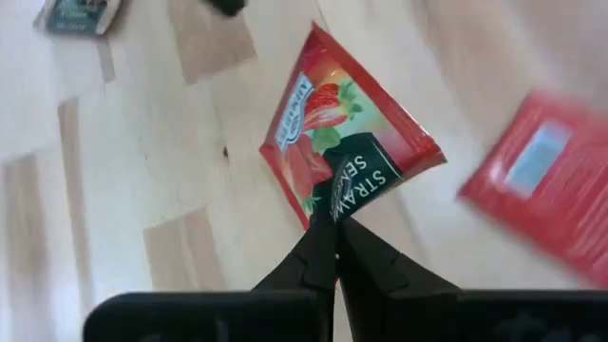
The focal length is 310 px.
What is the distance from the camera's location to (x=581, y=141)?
0.133 metres

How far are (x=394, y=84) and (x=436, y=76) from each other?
21 millimetres

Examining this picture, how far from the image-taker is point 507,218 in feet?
0.432

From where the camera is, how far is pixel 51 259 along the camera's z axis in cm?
17.2

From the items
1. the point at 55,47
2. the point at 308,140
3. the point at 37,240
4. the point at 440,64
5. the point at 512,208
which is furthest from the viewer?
the point at 55,47

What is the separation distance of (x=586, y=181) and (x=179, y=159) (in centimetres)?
19.4

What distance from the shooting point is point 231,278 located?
15.1cm

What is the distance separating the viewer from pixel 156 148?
0.175 m

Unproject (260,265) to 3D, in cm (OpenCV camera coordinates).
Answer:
(-2.2, 4.5, 15.0)

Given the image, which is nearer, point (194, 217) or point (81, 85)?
point (194, 217)

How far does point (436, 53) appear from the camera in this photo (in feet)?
0.516

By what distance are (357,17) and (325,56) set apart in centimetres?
8.4

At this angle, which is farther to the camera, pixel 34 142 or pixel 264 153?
pixel 34 142

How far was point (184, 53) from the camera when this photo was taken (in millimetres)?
186

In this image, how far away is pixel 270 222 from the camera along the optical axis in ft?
0.503

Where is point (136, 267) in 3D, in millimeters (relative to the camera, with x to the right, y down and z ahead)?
(-89, 50, 161)

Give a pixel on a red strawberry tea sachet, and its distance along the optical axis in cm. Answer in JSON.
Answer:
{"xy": [332, 128], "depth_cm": 9.9}

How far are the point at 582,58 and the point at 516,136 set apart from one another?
51 mm
